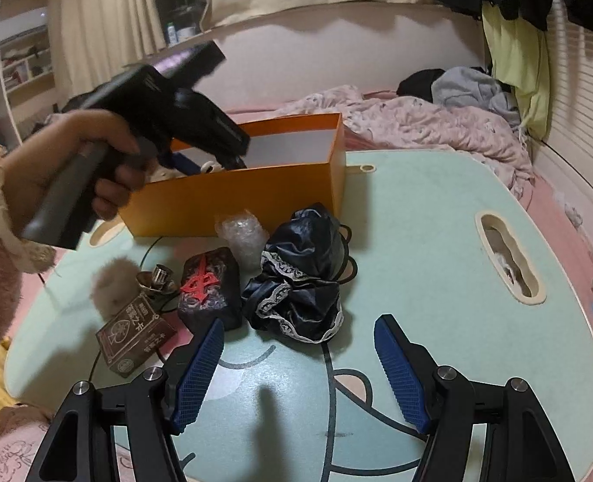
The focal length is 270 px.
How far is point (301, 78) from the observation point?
4.416 ft

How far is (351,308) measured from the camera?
166 millimetres

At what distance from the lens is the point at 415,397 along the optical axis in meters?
0.07

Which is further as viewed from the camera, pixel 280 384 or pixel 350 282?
pixel 350 282

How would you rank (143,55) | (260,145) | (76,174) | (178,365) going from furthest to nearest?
(143,55) → (260,145) → (76,174) → (178,365)

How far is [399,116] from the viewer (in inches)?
32.78

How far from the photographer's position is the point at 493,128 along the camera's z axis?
0.66 metres

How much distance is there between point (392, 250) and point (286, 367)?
118mm

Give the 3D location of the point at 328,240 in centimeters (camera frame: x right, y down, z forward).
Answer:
(2.0, -0.1, 16.7)

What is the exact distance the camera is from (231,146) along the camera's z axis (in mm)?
179

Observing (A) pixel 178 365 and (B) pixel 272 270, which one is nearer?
(A) pixel 178 365

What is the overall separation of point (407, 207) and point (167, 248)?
0.24 metres

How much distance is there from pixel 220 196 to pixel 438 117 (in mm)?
916

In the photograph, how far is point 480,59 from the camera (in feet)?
2.70

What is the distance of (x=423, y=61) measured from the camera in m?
1.01

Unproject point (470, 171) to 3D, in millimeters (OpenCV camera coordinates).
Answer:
(212, -84, 269)

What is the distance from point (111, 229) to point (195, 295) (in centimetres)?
26.3

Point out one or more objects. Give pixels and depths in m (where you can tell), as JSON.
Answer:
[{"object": "mint-green cartoon-print folding table", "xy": [429, 258], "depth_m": 0.185}, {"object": "brown printed card box", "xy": [135, 336], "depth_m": 0.146}, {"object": "greyish fur pompom", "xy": [116, 288], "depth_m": 0.217}, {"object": "clear bubble-wrap wad", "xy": [242, 236]}]
